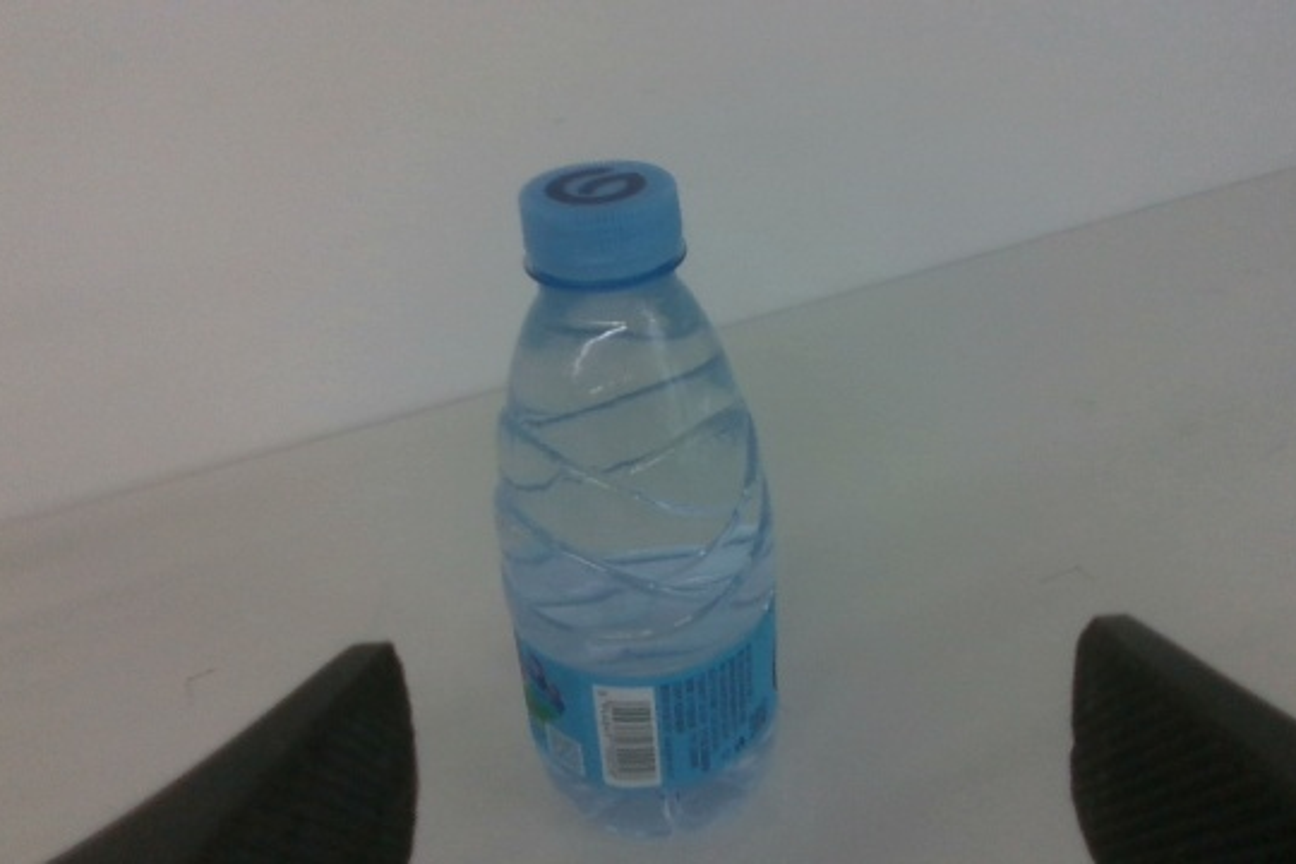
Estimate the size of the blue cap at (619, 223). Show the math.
Actual size ≈ 3.3 cm
Opposite edges: (525, 234), (680, 217)
Apparent size = sqrt((680 - 525)^2 + (234 - 217)^2) = 156 px
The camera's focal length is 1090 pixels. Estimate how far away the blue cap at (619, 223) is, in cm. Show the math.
Distance from the camera = focal length * actual size / apparent size = 1090 * 3.3 / 156 = 23.1 cm
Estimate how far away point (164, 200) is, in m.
0.393
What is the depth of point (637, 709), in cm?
25.0
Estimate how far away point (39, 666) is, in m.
0.361
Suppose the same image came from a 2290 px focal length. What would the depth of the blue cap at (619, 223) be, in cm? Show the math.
Distance from the camera = focal length * actual size / apparent size = 2290 * 3.3 / 156 = 48.4 cm
